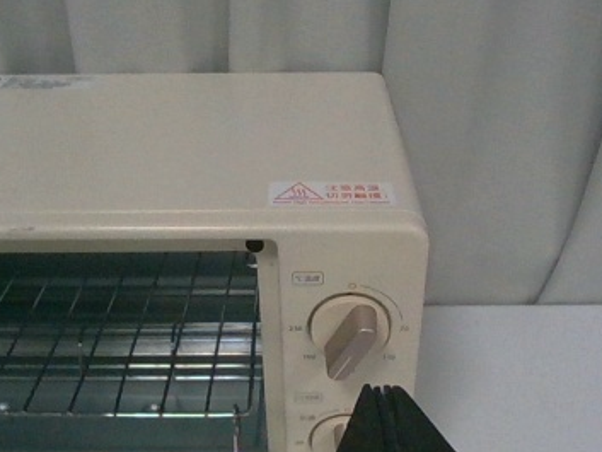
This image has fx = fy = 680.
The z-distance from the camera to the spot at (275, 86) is 16.6 in.
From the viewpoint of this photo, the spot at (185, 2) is 16.7 in away.
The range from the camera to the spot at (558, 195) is 19.8 in.
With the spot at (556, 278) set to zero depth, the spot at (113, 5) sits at -4.7 in.
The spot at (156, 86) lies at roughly 16.7 in from the camera.
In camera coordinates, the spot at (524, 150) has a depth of 18.9 in.
